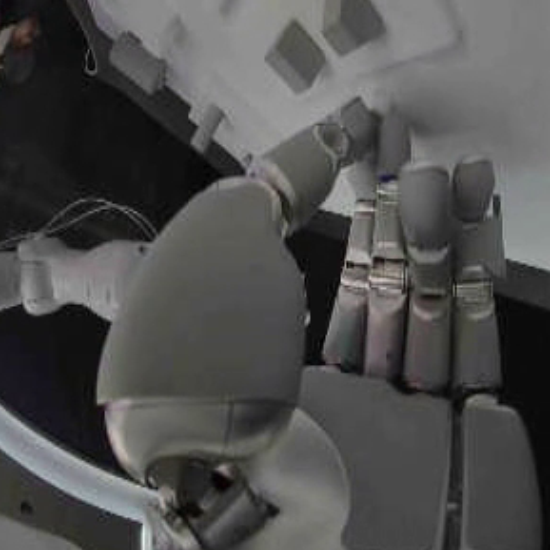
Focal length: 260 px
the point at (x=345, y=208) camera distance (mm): 306
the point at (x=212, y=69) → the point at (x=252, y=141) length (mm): 79
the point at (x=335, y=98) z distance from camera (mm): 126
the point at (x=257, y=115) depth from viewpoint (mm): 204
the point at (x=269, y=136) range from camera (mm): 221
